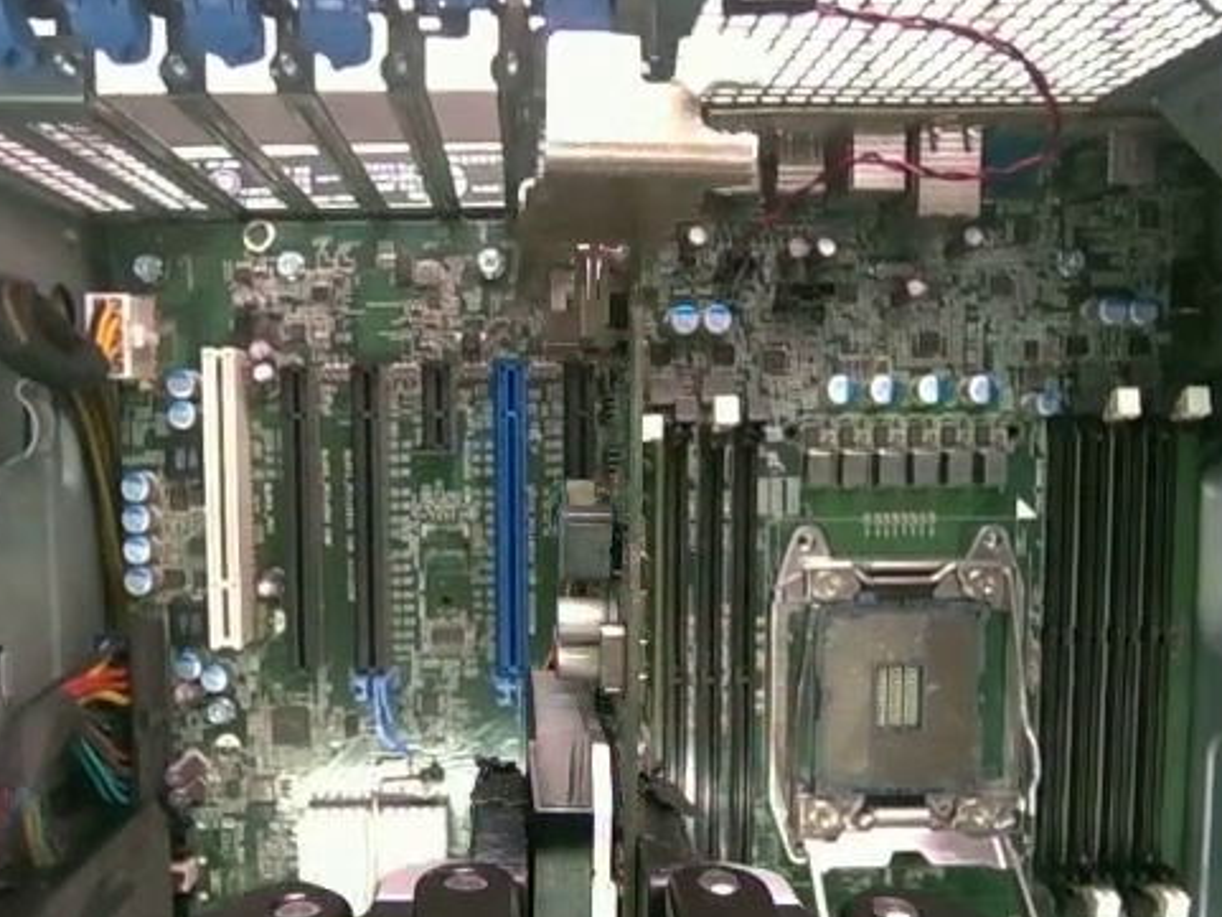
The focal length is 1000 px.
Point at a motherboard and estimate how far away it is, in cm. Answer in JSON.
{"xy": [852, 445], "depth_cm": 29.5}
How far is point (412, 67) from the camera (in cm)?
18.4
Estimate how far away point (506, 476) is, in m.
0.290
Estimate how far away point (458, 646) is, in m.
0.300
